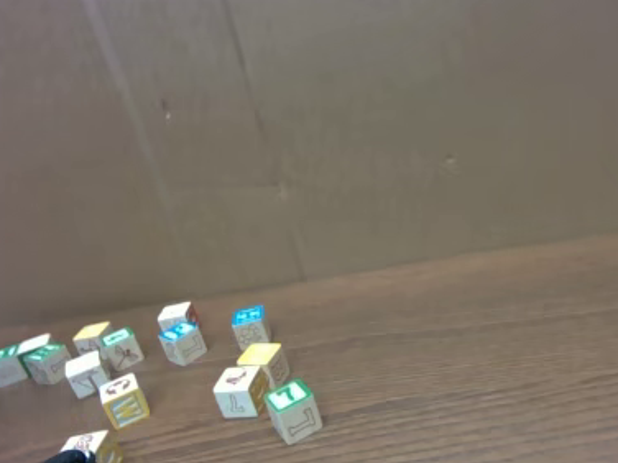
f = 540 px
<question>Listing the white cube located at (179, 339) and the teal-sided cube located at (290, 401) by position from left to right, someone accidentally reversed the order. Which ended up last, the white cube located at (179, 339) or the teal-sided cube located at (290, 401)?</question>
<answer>The white cube</answer>
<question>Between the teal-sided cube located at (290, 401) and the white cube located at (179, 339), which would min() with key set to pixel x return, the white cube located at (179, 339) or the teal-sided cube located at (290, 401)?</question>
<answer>The white cube</answer>
